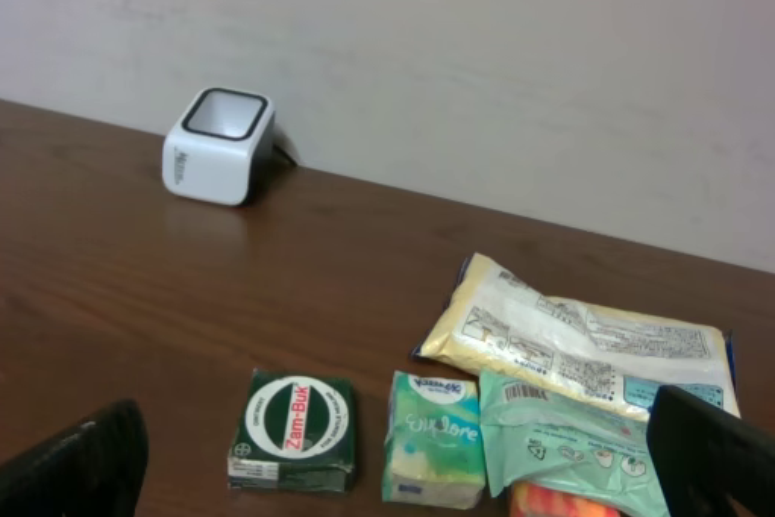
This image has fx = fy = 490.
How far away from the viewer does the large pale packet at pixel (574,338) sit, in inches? 13.8
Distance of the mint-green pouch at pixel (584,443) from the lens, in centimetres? 24.5
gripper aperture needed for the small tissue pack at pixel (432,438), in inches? 2.0
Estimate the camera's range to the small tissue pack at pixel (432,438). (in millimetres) 262
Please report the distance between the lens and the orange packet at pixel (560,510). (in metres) 0.237
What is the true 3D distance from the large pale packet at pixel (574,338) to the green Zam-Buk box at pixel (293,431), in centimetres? 20.7
